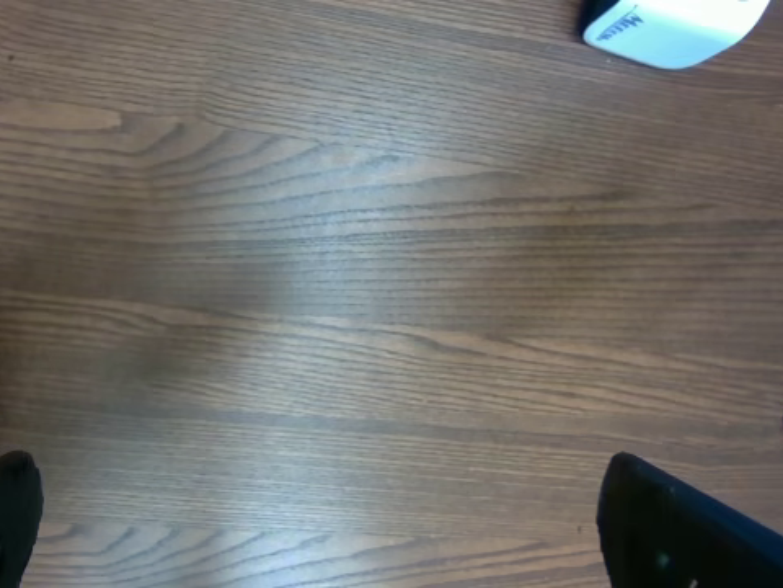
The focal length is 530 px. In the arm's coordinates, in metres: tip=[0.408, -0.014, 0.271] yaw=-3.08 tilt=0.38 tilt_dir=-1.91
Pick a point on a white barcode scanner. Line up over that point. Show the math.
White barcode scanner: pixel (666, 33)
Where the gripper would land: (250, 301)
Offset right in the picture ≈ 0.267 m
Offset up in the picture ≈ 0.178 m
Picture right, in the arm's axes = (cos(yaw), sin(yaw)) = (cos(-3.08), sin(-3.08)) = (-0.998, -0.062)
Picture up, in the arm's axes = (-sin(yaw), cos(yaw)) = (0.062, -0.998)
Move = offset right × picture right + offset up × picture up = 0.267 × (-0.998, -0.062) + 0.178 × (0.062, -0.998) = (-0.255, -0.194) m
Goal = tip + move = (0.408, -0.014) + (-0.255, -0.194) = (0.153, -0.208) m
Distance to move = √((-0.255)² + (-0.194)²) = 0.320 m
Already lined up (within 0.02 m)? 0.320 ≥ 0.02, so no
